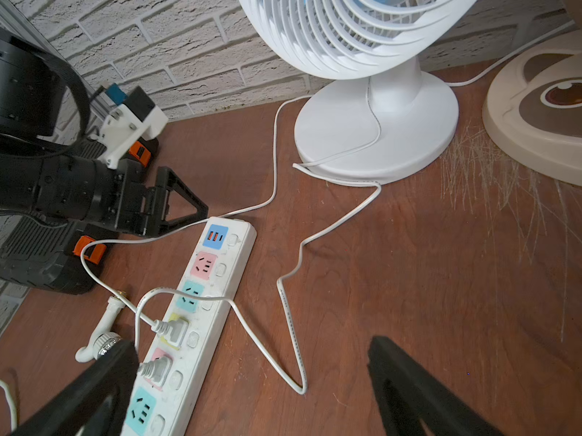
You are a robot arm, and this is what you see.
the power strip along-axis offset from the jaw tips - 9.2 centimetres
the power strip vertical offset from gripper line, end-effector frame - down by 20.3 centimetres
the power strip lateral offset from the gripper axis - left by 10.6 centimetres
